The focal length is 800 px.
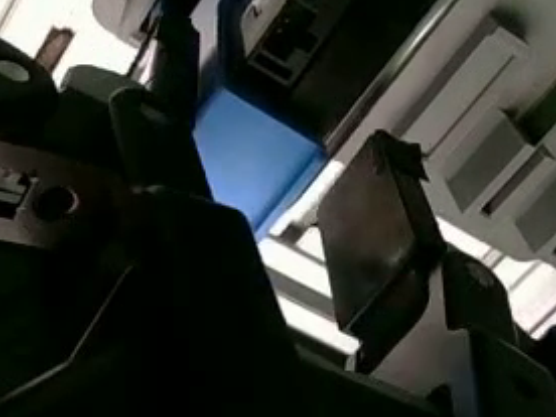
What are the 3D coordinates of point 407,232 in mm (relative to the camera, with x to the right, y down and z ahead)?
(20, 4, 127)

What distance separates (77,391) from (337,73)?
70 mm

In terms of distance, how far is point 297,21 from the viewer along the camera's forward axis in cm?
12.2

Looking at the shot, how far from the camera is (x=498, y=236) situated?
32.5 centimetres

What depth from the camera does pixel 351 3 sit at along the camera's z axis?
0.12 meters

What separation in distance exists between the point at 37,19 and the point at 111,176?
0.19 meters

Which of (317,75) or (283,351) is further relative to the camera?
(317,75)

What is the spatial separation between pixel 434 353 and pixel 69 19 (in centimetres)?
21.3

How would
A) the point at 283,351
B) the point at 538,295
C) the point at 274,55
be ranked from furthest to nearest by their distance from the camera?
the point at 538,295, the point at 274,55, the point at 283,351

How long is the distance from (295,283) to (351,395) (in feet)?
0.85

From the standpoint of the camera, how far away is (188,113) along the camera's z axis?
124 millimetres

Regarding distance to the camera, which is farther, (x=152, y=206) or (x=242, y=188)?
(x=242, y=188)

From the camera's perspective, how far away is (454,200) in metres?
0.31

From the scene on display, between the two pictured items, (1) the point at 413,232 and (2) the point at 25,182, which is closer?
(2) the point at 25,182

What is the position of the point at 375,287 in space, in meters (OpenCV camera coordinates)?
(0.015, 0.012, 0.128)

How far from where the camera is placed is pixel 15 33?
10.90 inches

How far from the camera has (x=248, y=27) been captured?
0.13 meters

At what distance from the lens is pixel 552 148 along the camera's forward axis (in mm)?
306

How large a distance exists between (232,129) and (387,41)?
28mm

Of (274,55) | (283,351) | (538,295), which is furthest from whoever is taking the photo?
(538,295)

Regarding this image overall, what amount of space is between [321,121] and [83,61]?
17.8cm

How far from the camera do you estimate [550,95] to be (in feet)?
0.97

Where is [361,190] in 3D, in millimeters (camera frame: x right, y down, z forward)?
(15, -3, 145)
